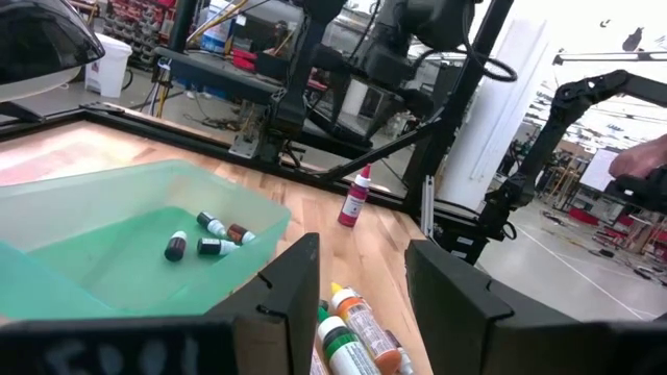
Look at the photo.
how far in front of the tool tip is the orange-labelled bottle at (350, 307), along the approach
17.4 centimeters

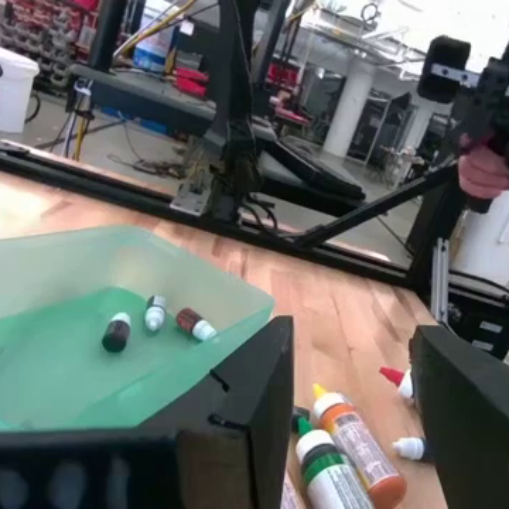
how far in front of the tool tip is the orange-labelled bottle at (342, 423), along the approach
17.1 centimeters

